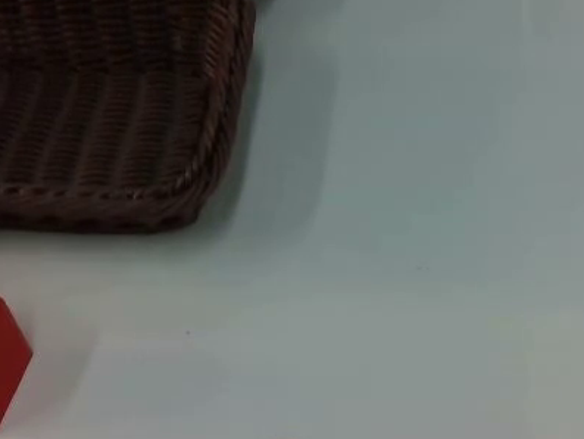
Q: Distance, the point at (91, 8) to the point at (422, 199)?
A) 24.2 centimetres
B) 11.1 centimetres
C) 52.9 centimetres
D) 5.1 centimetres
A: A
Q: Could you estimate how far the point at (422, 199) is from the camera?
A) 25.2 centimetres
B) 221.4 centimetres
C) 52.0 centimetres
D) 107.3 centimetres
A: C
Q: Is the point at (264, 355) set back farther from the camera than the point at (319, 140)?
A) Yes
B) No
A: B
